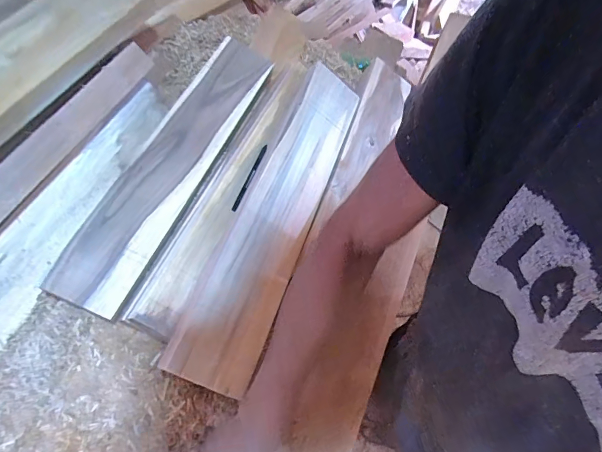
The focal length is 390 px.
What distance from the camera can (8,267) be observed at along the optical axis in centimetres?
59.4

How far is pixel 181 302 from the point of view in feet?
1.77

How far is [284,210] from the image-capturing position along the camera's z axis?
607mm

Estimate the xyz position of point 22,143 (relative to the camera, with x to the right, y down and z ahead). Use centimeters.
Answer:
(-41.9, -12.4, 59.3)

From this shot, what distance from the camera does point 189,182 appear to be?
0.66m

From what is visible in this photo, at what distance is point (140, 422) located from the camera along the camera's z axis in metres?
0.54

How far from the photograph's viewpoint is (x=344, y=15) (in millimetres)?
1520

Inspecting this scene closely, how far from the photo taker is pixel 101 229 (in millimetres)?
593

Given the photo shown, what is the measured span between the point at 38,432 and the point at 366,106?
743mm

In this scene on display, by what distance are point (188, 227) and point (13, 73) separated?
34.2cm

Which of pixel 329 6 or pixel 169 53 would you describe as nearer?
pixel 169 53

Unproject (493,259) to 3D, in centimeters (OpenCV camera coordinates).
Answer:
(13.4, 2.4, 26.7)

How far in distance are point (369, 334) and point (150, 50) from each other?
0.76 metres

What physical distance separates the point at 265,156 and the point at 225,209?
112 mm

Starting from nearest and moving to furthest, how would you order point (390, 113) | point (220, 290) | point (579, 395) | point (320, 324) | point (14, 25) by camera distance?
point (579, 395), point (320, 324), point (220, 290), point (14, 25), point (390, 113)

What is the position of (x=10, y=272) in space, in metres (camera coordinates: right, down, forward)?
(-0.436, 0.070, 0.595)

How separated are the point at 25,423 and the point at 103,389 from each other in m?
0.09

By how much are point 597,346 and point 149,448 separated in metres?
0.54

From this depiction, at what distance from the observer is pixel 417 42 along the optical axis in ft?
6.73

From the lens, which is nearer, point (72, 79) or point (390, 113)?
point (72, 79)

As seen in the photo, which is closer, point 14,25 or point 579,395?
point 579,395

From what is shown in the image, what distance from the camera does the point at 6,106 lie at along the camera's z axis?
57.1cm

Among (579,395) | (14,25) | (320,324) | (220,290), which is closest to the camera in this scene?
(579,395)
